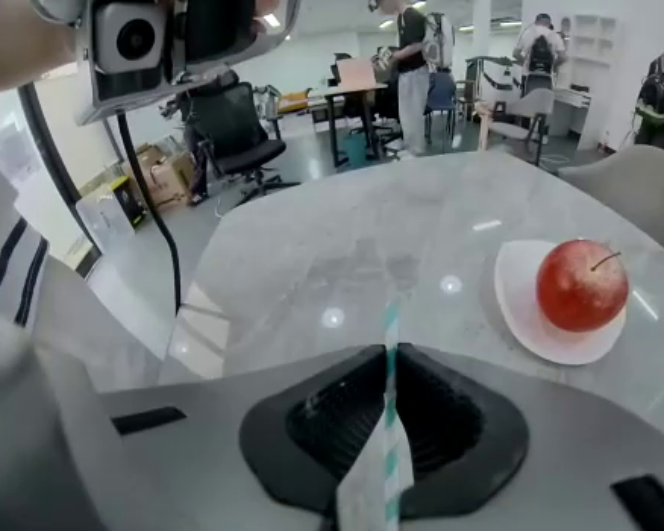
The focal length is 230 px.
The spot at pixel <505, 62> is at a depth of 1.87 metres.
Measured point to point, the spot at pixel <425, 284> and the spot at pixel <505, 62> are 4.05 metres apart.
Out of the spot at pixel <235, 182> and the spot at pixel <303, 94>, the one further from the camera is the spot at pixel <303, 94>.
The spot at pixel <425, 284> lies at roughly 0.23 metres from the camera.
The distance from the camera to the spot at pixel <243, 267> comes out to 0.32 metres.
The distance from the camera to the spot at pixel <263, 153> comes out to 1.49 metres.
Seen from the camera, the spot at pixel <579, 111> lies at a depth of 1.59 metres.
